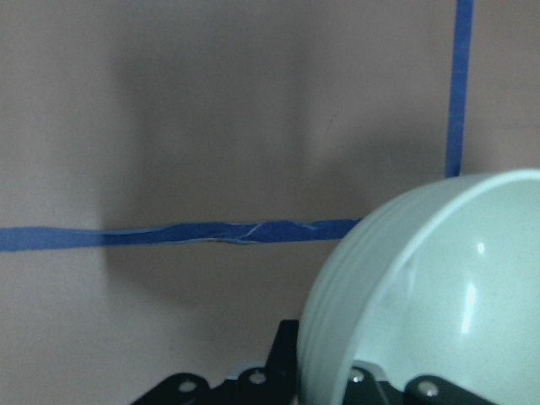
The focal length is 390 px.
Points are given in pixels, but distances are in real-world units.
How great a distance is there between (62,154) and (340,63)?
124 mm

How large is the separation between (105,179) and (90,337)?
0.222 feet

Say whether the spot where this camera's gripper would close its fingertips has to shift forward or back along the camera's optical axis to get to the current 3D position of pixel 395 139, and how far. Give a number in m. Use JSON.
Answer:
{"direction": "forward", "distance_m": 0.029}

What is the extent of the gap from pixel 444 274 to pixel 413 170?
0.052 metres

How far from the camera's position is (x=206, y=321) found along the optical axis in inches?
6.96

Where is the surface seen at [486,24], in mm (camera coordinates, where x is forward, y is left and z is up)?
(192, -106, 89)

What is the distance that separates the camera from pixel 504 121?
0.203 meters

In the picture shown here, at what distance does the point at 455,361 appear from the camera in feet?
0.587

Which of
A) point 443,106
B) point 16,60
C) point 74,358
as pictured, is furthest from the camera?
point 443,106

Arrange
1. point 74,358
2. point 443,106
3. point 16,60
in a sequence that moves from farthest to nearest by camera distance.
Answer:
1. point 443,106
2. point 74,358
3. point 16,60

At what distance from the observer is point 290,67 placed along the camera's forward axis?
0.172 meters

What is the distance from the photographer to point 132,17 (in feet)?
0.507

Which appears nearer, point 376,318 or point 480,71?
point 376,318

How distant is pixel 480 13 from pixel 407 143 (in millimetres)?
73

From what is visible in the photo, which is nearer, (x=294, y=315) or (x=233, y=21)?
(x=233, y=21)

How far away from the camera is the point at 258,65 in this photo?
0.552ft

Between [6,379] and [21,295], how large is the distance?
0.120 ft

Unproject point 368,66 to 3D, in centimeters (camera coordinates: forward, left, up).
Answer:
(18.1, -4.4, 6.4)

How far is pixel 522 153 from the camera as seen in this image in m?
0.209

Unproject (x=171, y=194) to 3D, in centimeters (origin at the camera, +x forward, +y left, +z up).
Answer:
(16.7, 4.3, 0.4)

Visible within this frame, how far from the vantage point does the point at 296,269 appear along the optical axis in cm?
18.4

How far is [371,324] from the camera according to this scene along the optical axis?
0.167 m

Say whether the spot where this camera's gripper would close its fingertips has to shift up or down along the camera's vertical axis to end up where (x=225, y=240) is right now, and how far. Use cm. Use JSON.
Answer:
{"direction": "up", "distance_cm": 4.1}

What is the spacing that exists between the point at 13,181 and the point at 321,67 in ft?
0.444

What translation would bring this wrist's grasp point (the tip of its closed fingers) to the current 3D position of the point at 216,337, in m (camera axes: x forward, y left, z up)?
(0.019, 0.038, -0.003)

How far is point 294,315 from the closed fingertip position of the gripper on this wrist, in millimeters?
27

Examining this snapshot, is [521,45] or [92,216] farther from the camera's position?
[521,45]
